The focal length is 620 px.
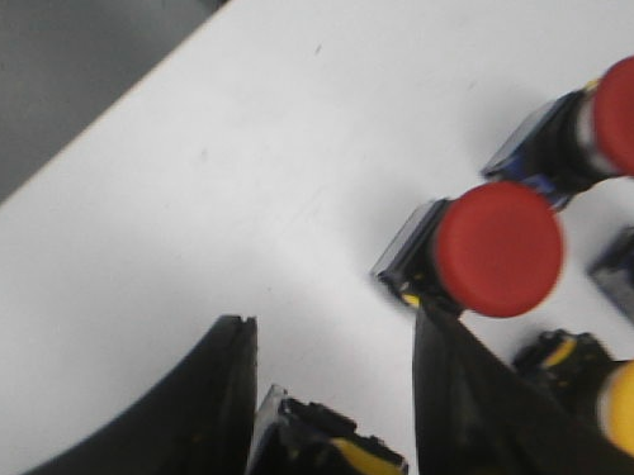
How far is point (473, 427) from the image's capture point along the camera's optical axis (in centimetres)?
8.2

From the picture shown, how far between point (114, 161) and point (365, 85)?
0.331ft

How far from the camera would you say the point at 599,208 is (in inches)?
10.27

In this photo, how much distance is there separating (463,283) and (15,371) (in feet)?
0.515

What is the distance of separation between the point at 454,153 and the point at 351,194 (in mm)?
46

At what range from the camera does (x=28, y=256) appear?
225mm

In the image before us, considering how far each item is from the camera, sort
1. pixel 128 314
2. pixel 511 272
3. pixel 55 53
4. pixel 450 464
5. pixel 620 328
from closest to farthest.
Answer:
pixel 450 464 < pixel 511 272 < pixel 128 314 < pixel 620 328 < pixel 55 53

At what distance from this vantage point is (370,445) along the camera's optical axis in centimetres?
11.6

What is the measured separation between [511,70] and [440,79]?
0.032 meters

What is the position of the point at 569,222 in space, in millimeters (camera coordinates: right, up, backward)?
(105, 6, -259)

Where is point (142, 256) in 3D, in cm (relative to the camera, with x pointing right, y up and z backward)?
(-6.4, -0.7, -23.1)

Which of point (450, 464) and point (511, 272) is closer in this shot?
point (450, 464)

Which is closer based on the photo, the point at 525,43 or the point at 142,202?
the point at 142,202

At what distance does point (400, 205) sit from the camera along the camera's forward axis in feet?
0.815

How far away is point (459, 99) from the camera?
0.835 ft

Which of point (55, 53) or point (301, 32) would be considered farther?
point (55, 53)

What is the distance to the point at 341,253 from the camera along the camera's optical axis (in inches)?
9.58

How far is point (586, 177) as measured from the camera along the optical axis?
0.210m

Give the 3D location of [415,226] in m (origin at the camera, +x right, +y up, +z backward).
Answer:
(0.036, 0.004, -0.225)

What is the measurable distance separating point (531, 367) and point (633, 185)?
0.097m

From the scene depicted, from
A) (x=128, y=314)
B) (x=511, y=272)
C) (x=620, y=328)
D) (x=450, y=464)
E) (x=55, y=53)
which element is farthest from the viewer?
(x=55, y=53)

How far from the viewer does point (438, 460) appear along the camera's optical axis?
0.103 metres

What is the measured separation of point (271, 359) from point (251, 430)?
0.127m
